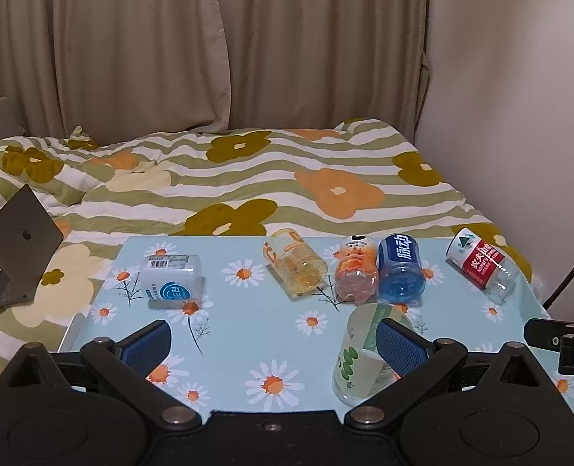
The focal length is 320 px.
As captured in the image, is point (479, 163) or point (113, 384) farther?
point (479, 163)

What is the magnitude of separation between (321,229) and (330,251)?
32.3cm

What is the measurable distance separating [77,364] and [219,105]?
1.40 metres

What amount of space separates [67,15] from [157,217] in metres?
1.22

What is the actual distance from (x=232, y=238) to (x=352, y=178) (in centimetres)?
66.6

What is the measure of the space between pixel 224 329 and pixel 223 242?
0.554 ft

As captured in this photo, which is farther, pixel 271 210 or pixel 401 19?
pixel 401 19

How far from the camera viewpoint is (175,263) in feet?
1.25

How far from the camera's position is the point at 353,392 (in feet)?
0.91

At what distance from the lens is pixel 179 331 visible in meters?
0.37

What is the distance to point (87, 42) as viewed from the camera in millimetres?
1107

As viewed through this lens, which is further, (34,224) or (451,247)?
(34,224)

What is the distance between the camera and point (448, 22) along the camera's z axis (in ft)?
3.44

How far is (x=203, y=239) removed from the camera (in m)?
0.51

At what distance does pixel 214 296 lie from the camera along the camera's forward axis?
0.42 m

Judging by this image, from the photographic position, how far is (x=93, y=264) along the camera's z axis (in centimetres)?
71.0

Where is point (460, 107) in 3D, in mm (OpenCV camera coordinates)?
(725, -531, 1121)

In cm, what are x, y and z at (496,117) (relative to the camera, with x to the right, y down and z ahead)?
(75.9, -42.5, 92.5)

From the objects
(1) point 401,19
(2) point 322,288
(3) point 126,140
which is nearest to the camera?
(2) point 322,288

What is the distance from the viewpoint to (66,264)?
69.6cm

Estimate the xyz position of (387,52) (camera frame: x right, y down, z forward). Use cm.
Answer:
(50.6, -90.3, 135.9)

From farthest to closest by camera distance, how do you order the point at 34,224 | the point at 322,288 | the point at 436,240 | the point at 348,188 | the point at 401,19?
the point at 401,19 → the point at 348,188 → the point at 34,224 → the point at 436,240 → the point at 322,288

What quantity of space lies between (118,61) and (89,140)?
1.522ft
